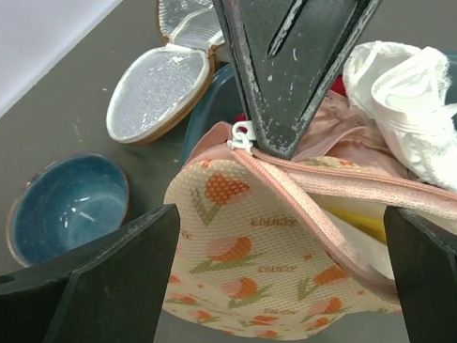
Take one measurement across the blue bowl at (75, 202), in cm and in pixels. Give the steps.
True size ≈ 13.8 cm
Edge pixels: (6, 230), (126, 178)
Size in pixels = √((126 - 6)² + (230 - 178)²) = 131 px
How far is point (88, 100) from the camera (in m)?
0.559
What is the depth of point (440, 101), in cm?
39.4
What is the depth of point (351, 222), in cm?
14.7
